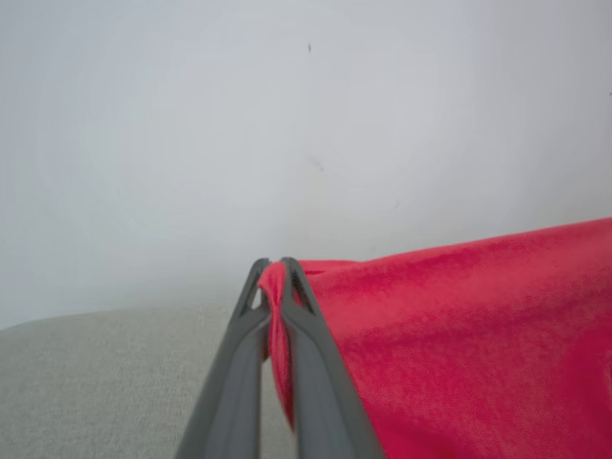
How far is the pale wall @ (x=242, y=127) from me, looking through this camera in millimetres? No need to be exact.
It's roughly 469 millimetres from the lens.
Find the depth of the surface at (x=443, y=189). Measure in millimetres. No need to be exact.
Approximately 589 millimetres.
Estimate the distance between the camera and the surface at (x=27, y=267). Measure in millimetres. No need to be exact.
It's 486 millimetres away.
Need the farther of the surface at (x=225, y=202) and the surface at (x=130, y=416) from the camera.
The surface at (x=225, y=202) is farther.
